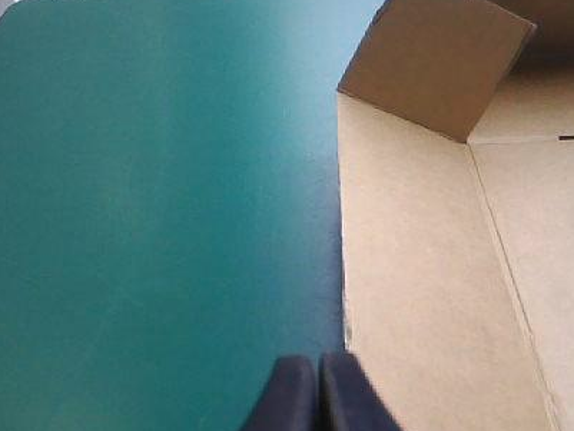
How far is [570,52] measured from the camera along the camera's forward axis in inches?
19.19

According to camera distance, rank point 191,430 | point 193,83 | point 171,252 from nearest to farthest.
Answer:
point 191,430 < point 171,252 < point 193,83

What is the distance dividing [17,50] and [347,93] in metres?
0.368

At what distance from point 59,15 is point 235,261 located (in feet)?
1.385

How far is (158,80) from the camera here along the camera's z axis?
0.586 m

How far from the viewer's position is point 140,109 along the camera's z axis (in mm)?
552

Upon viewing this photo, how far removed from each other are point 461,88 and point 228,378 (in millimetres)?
211

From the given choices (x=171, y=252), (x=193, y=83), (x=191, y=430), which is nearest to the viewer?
(x=191, y=430)

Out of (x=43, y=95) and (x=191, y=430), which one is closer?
(x=191, y=430)

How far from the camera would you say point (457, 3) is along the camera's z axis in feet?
1.264

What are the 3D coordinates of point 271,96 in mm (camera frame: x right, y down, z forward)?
(-12, -93, 553)

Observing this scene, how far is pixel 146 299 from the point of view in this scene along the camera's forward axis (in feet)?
1.274

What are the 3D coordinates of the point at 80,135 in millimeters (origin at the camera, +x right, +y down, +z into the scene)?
(-151, -59, 528)

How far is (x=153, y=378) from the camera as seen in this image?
1.135ft

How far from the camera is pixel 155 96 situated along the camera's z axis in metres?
0.566

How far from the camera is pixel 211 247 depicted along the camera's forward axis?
41.9 cm

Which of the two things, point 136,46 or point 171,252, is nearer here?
point 171,252

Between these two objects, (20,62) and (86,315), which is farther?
(20,62)

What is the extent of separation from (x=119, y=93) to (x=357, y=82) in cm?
23.7

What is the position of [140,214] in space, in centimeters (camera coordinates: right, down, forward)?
(-9.2, -0.1, 44.9)

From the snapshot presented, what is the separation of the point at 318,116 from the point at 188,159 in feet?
0.340

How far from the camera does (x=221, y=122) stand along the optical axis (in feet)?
1.732

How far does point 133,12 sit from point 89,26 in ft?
0.153
